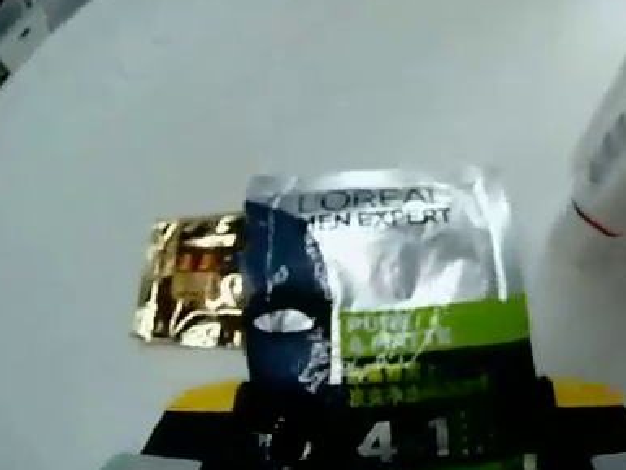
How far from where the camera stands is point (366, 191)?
16.1 cm

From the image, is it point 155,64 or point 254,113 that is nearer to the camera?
point 254,113

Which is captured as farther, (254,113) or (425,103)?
(254,113)

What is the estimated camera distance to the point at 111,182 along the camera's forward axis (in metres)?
0.21

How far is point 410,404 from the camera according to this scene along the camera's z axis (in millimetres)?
115

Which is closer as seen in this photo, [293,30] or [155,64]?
[293,30]

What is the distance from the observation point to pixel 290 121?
19.1 cm

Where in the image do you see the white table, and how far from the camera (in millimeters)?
[317,47], 219 millimeters

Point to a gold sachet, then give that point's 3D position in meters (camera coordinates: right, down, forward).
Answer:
[191, 280], at (-0.060, 0.022, 0.161)

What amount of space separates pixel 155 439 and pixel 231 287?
3.36 inches

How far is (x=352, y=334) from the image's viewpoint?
13.2 centimetres

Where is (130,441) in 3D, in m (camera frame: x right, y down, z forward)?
(-0.098, 0.101, 0.134)

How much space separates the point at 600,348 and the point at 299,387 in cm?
13.1

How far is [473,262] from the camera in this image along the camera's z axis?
0.13 m

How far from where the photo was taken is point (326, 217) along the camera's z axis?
6.22 inches

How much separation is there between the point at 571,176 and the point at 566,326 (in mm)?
81

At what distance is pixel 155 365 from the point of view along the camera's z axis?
0.15m

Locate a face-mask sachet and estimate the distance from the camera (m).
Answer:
(391,308), 0.134 m

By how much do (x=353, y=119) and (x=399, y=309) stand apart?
10.6 centimetres

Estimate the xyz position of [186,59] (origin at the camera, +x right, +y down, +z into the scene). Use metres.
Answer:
(-0.114, -0.145, 0.252)
